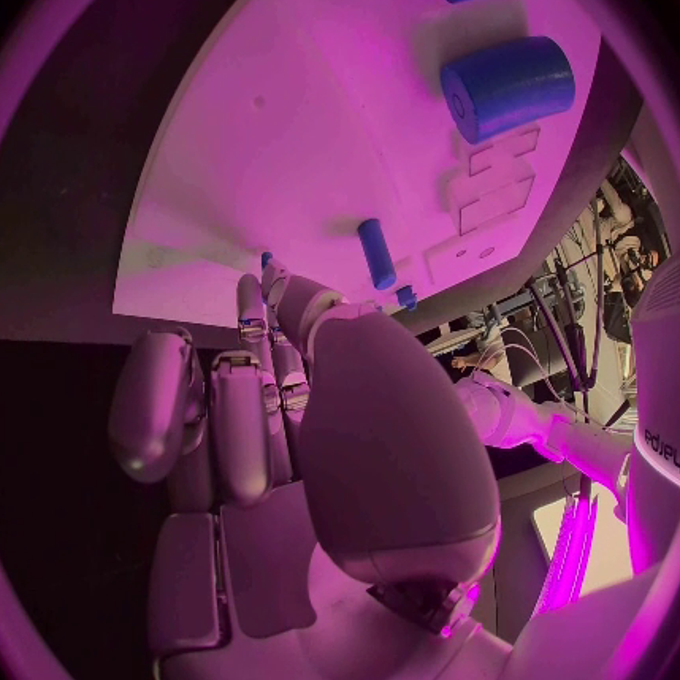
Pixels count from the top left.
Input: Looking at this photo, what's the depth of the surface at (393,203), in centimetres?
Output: Around 14.4 cm.
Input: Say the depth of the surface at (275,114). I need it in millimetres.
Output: Around 71 mm.
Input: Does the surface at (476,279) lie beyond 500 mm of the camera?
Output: No.
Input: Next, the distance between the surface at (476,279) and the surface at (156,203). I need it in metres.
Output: Around 0.460 m.
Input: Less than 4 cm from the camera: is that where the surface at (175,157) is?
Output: No.
